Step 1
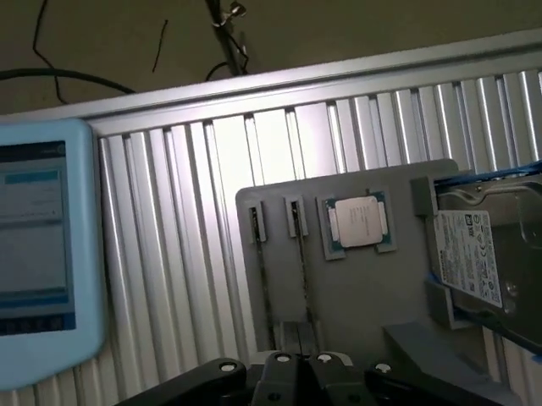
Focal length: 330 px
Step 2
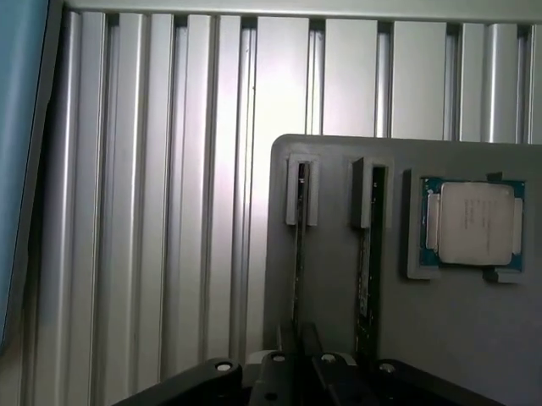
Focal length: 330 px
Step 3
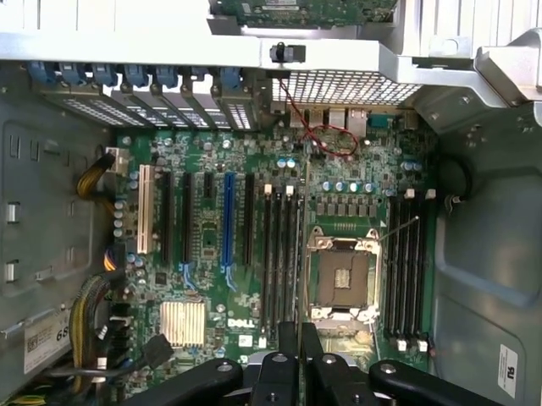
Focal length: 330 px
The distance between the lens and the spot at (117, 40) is 18 centimeters.
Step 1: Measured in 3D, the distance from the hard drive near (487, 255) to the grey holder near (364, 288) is 11 centimeters.
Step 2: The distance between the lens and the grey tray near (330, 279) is 18 centimeters.
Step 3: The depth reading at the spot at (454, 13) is 35 centimeters.
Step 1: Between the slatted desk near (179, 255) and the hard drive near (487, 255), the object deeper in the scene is the slatted desk.
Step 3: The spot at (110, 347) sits 33 centimeters from the camera.
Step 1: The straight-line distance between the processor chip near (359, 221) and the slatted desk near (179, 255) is 17 centimeters.
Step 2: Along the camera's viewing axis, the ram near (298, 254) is 18 centimeters out.
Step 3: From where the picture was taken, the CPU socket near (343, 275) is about 33 centimeters away.
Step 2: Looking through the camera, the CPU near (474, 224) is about 17 centimeters away.
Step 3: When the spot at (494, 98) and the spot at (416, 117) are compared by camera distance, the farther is the spot at (416, 117).
